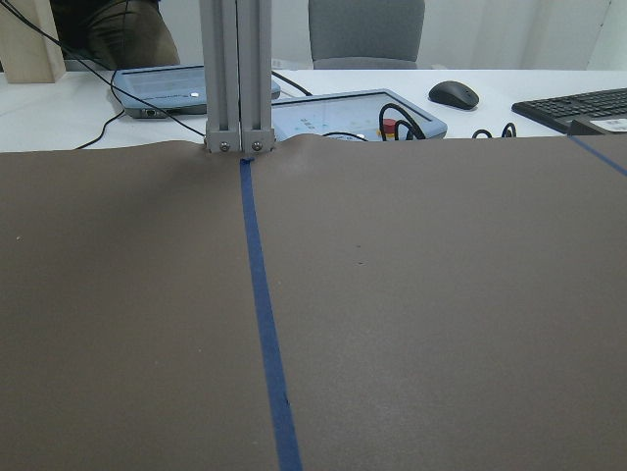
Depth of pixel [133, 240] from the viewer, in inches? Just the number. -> 13.4
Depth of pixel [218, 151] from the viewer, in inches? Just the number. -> 17.9
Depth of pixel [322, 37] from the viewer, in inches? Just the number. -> 64.5
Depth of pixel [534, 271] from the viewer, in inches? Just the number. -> 13.1
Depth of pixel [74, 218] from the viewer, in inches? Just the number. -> 14.2
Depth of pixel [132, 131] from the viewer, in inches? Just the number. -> 29.9
